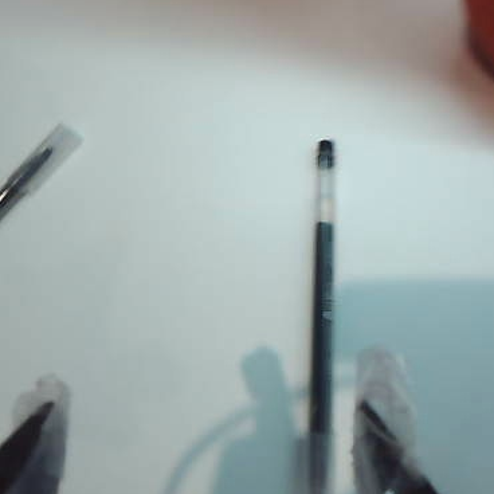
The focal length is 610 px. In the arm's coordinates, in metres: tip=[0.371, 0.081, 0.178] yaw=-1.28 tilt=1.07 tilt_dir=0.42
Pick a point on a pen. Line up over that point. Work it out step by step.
Pen: pixel (61, 142)
Going straight down, the gripper lands at: (327, 469)
Offset right in the image: about -0.124 m
Offset up in the image: about 0.141 m
Image right, in the arm's axes = (cos(yaw), sin(yaw)) = (cos(-1.28), sin(-1.28)) = (0.287, -0.958)
Image up, in the arm's axes = (-sin(yaw), cos(yaw)) = (0.958, 0.287)
Move = offset right * image right + offset up * image up = -0.124 * (0.287, -0.958) + 0.141 * (0.958, 0.287) = (0.099, 0.159) m
New position = tip + move = (0.371, 0.081) + (0.099, 0.159) = (0.470, 0.240) m
Length of the move = sqrt(0.099^2 + 0.159^2) = 0.187 m
Lined up already (within 0.02 m)? 0.187 >= 0.02, so no
